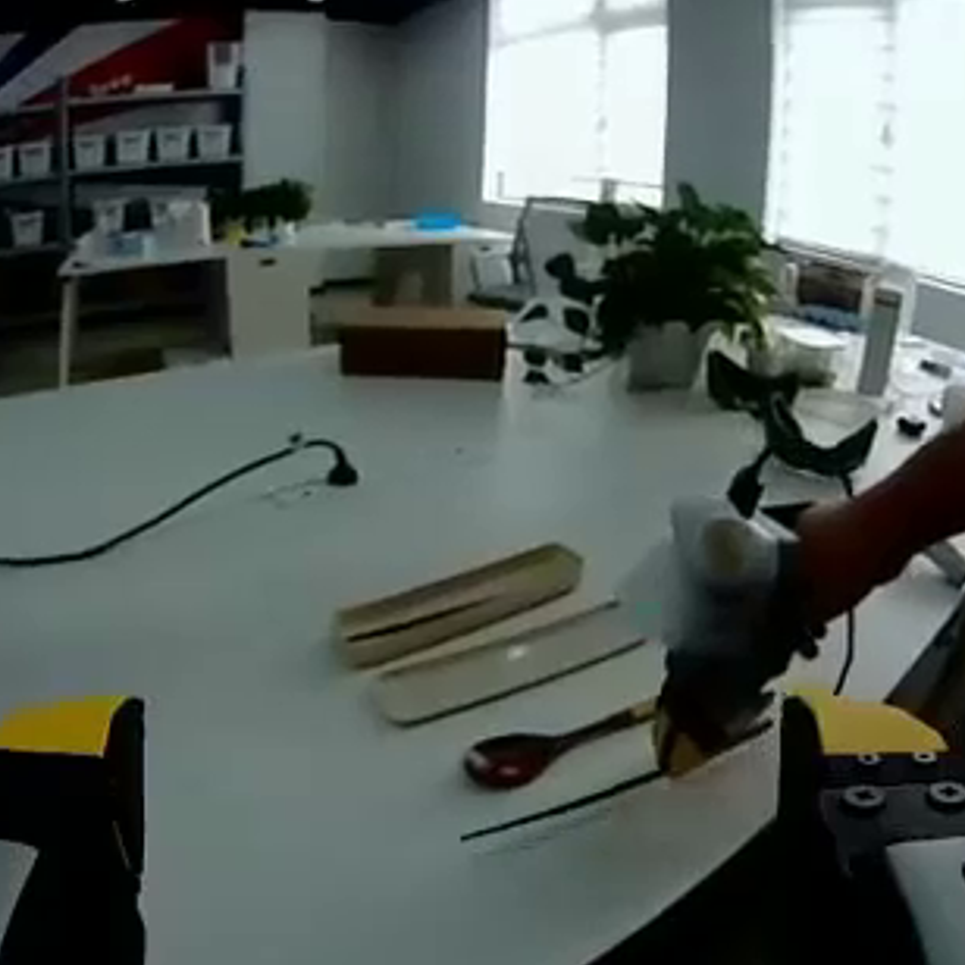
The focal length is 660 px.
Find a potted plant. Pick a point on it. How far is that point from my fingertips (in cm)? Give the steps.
Where the fingertips would meet: pixel (476, 656), depth ≈ 12.4 cm
Potted plant: pixel (681, 271), depth ≈ 110.2 cm
Ahead = object depth - fingertip depth = 110.2 - 12.4 = 97.8 cm
Right of the fingertips ≈ 33.5 cm
Down from the fingertips ≈ -27.6 cm
Total distance = √(ahead² + right² + down²) = √(97.8² + 33.5² + (-27.6)²) = 107.0 cm
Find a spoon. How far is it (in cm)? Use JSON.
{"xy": [499, 762], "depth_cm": 38.3}
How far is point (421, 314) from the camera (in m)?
1.227
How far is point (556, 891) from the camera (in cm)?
30.2
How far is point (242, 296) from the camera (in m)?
3.052
